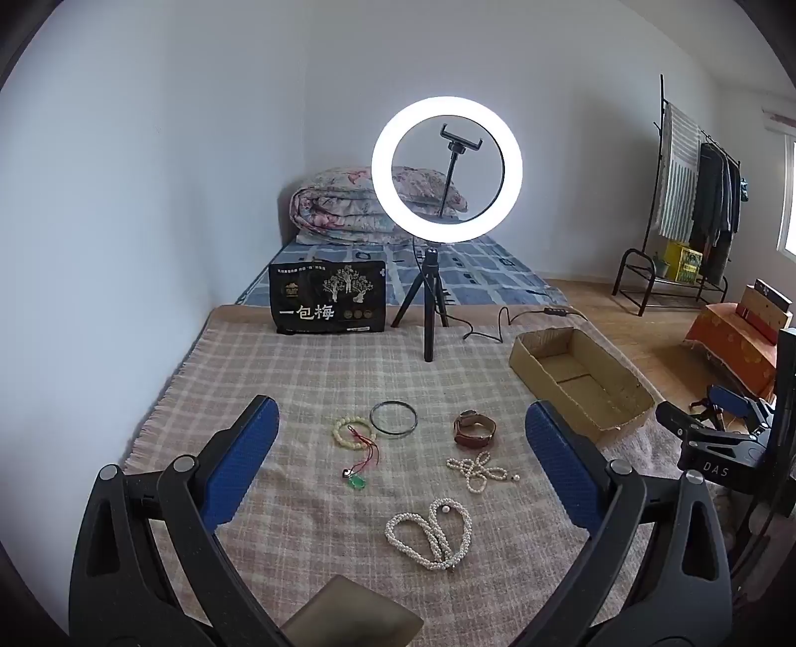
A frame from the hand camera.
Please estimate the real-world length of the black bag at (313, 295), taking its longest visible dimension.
about 234 mm
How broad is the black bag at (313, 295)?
about 144 mm
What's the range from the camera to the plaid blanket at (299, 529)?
about 263 mm
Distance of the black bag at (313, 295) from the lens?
about 589 mm
